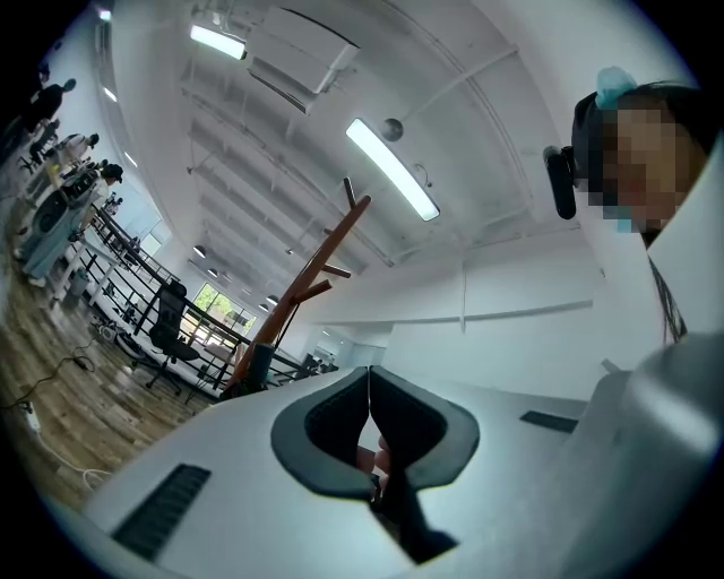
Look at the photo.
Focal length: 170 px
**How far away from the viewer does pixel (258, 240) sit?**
3.94 m

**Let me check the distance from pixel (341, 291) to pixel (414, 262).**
1.80 m

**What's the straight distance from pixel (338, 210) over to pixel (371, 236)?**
0.68 m

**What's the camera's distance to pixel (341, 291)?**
3.79 m

